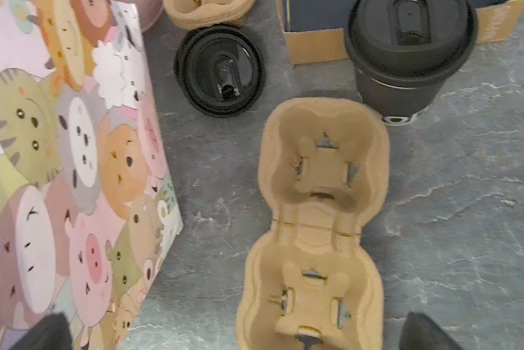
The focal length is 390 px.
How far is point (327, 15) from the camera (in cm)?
37.4
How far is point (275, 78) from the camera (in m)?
0.423
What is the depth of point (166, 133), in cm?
43.3
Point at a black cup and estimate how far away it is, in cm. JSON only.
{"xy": [410, 36], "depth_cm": 26.8}
